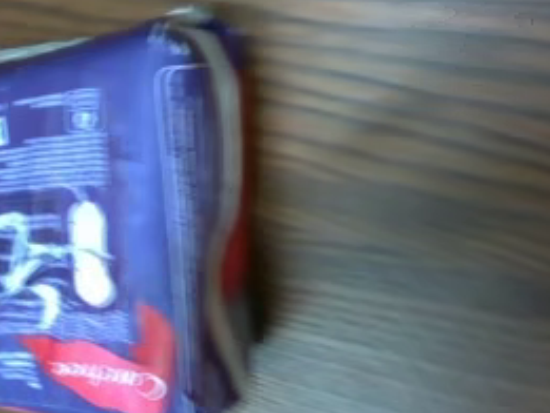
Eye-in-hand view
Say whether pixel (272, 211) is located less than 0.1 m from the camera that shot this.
no
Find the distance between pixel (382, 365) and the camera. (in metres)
0.243 m, roughly.
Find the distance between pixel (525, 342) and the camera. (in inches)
It's 8.9 in away.
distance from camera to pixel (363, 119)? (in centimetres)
Around 22.2 cm.
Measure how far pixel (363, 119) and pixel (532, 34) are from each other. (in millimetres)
Roughly 49 mm.
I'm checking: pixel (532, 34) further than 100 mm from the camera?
yes
